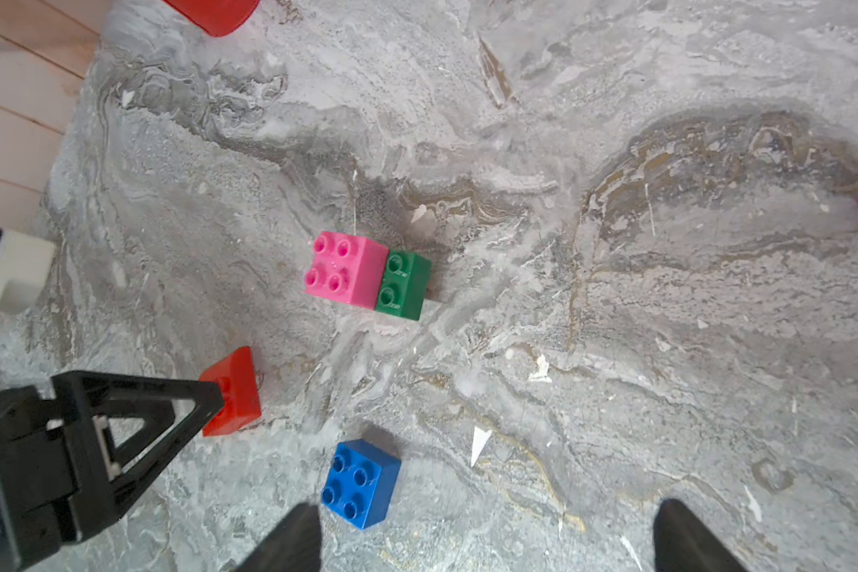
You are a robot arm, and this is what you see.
Query: Which way should the gripper move sideways to back away from the dark green brick at pixel (405, 276), left or right, from the camera's view?
A) left
B) right
Result: B
Query: Shifting the gripper to the camera's left: is that moving closer to the dark green brick at pixel (405, 276)?
A) yes
B) no
Result: A
